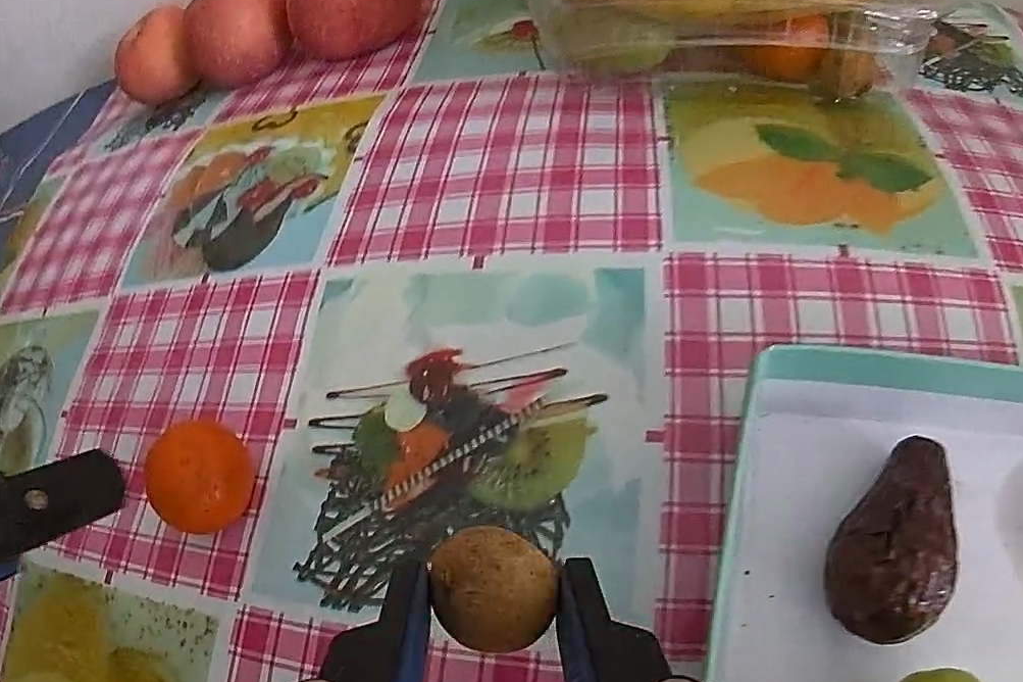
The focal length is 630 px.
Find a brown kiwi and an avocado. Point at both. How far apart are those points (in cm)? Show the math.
Brown kiwi: at (494, 614), depth ≈ 10.2 cm
Avocado: at (892, 555), depth ≈ 11.2 cm
Gap across the image ≈ 8.6 cm
Depth gap = 11.2 - 10.2 = 1.0 cm
Straight-line distance = sqrt(gap across the image^2 + depth gap^2) = sqrt(8.6^2 + 1.0^2) = 8.7 cm
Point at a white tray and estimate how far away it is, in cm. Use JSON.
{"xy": [793, 367], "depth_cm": 14.2}
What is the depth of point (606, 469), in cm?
16.9
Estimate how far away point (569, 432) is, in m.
0.176
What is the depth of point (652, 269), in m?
0.188
